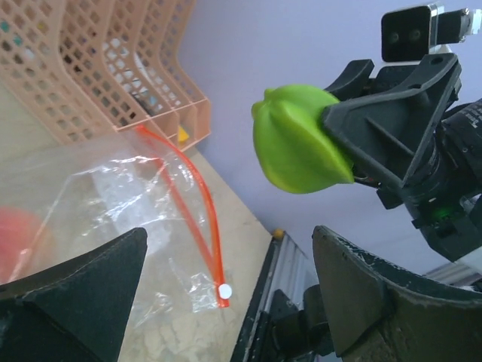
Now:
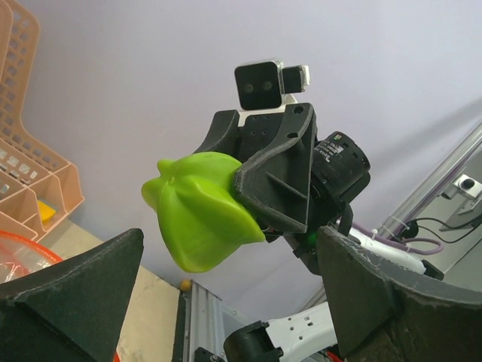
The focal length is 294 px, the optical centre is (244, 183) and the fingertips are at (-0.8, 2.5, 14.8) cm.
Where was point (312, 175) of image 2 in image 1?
[445, 138]
